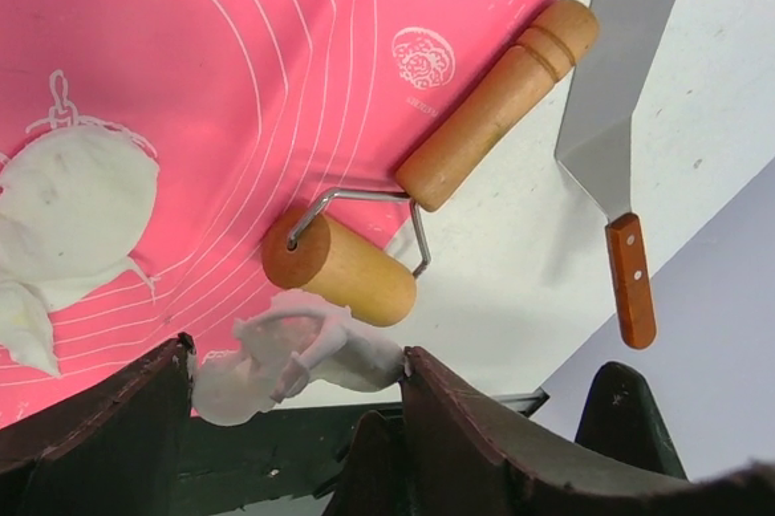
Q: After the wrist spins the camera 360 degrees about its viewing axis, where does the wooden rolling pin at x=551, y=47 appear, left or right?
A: Right
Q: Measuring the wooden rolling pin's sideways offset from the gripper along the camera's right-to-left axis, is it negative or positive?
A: Negative
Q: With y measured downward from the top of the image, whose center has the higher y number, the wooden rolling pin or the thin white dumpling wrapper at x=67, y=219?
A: The thin white dumpling wrapper
